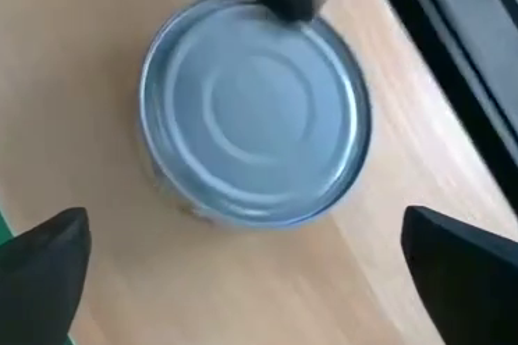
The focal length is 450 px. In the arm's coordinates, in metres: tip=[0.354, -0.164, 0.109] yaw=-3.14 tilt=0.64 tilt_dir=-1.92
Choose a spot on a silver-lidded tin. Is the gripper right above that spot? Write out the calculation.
Silver-lidded tin: pixel (258, 125)
Going straight down, the gripper lands at: (187, 237)
Gap right in the image ≈ 0.008 m
Gap up in the image ≈ 0.028 m
Image right, in the arm's axes = (cos(yaw), sin(yaw)) = (cos(-3.14), sin(-3.14)) = (-1.000, -0.002)
Image up, in the arm's axes = (-sin(yaw), cos(yaw)) = (0.002, -1.000)
Move = gap right · image right + gap up · image up = 0.008 · (-1.000, -0.002) + 0.028 · (0.002, -1.000) = (-0.008, -0.028) m
Goal = tip + move = (0.354, -0.164) + (-0.008, -0.028) = (0.346, -0.192) m
Length of the move = √((-0.008)² + (-0.028)²) = 0.029 m
Lined up (within 0.02 m)? 0.029 ≥ 0.02, so no
